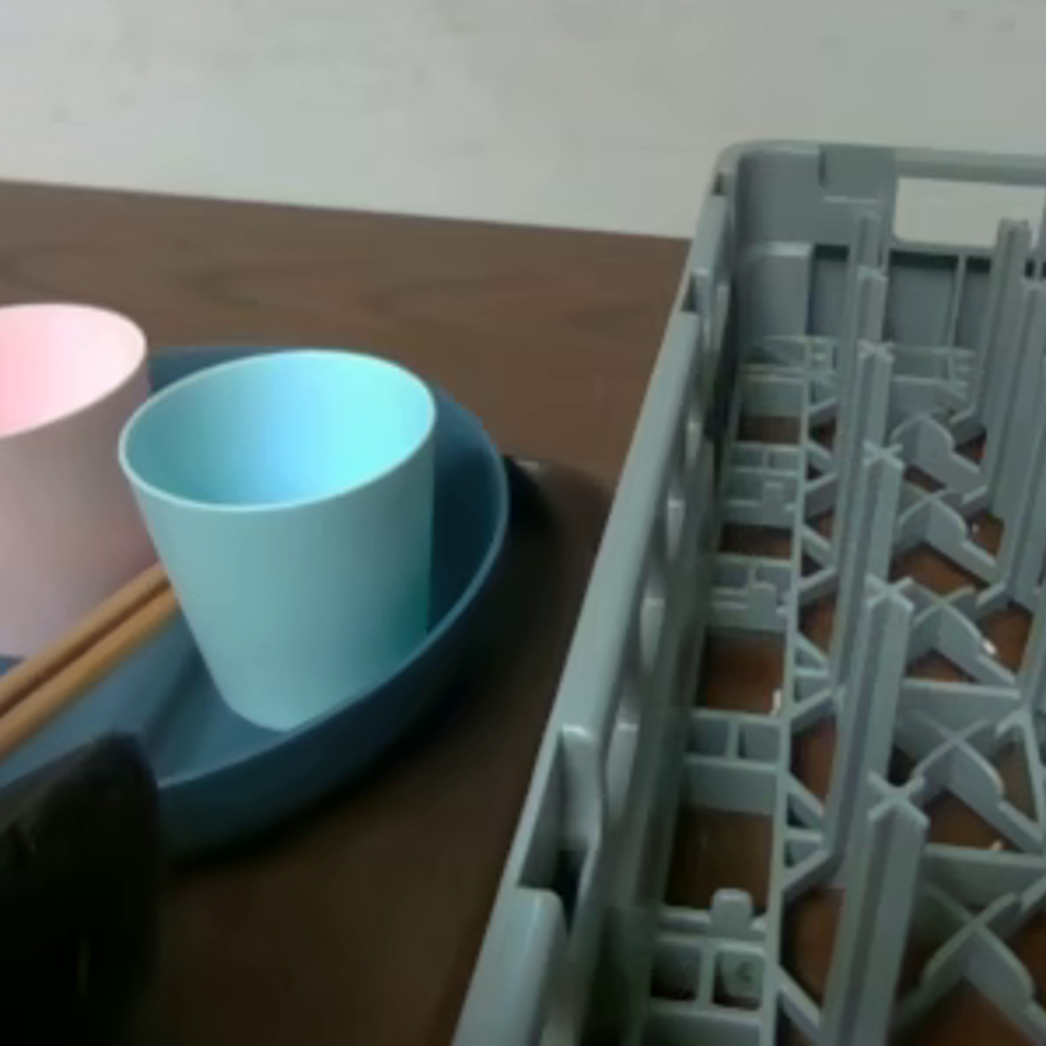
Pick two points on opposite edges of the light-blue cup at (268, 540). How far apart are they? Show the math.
Actual span ≈ 6.6 cm
Edge pixels: (173, 581), (431, 472)
Apparent span = sqrt((431 - 173)^2 + (581 - 472)^2) = 280 px
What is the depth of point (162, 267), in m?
0.568
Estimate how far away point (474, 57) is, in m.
0.583
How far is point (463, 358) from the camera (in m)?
0.498
